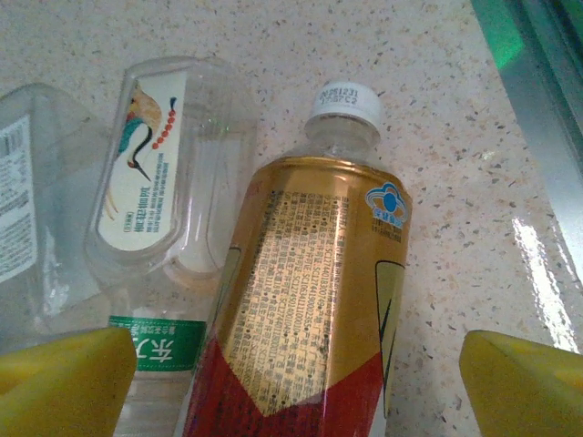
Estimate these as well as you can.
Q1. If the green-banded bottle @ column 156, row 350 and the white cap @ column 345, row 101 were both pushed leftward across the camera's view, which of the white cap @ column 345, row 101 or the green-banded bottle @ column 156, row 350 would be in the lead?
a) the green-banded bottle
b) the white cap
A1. a

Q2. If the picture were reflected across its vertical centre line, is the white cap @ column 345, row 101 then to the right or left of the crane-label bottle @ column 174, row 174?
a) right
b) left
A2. b

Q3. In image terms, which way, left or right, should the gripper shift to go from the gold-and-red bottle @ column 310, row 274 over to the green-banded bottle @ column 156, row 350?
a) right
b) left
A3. b

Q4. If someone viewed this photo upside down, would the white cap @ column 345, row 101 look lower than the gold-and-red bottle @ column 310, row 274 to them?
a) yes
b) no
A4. a

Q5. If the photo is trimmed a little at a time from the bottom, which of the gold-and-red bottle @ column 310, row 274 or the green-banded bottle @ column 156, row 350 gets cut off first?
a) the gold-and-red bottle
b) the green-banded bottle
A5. b

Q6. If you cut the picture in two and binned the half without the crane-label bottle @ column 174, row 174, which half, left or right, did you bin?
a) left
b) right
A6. b

